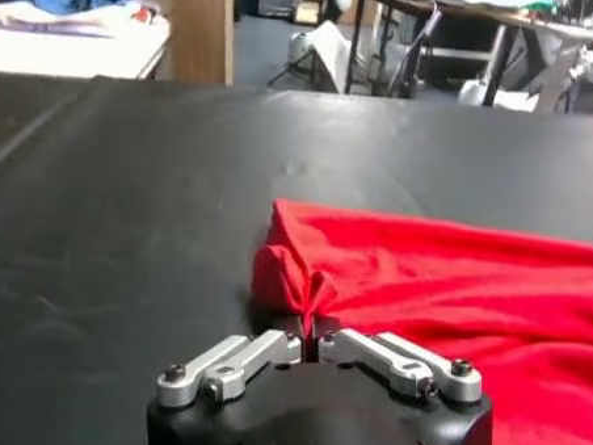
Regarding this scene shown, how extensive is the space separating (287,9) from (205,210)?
5.84 meters

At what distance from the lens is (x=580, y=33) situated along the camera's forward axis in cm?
140.5

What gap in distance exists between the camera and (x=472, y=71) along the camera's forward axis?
3.70m

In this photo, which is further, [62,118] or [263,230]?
[62,118]

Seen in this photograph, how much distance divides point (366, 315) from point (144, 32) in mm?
762

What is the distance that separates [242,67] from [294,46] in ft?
1.68

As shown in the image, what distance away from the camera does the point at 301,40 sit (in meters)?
3.64

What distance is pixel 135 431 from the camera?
176mm

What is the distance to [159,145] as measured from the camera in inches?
15.68

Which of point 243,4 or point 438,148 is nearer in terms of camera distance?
point 438,148

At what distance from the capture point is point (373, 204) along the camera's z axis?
352mm

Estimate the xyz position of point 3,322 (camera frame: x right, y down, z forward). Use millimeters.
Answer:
(-148, 50, 213)

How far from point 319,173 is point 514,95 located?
2707 millimetres

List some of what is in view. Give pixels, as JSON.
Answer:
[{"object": "red cloth", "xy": [307, 322]}]

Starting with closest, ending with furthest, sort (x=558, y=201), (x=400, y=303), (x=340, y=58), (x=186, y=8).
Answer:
1. (x=400, y=303)
2. (x=558, y=201)
3. (x=186, y=8)
4. (x=340, y=58)

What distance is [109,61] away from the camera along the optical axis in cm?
64.1

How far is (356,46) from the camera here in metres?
3.11

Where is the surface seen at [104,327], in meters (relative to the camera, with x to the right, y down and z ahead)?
(-0.099, 0.054, 0.218)
